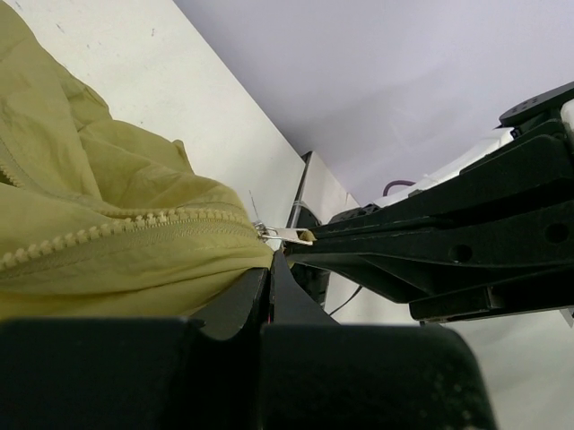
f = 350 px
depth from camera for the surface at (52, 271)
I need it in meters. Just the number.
0.115
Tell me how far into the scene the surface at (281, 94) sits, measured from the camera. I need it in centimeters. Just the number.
68.3
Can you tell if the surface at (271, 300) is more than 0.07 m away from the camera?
Yes.
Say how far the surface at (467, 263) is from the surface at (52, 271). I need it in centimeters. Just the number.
15.5
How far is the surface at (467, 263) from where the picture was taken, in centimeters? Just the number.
14.4
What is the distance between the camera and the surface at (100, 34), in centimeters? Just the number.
41.2
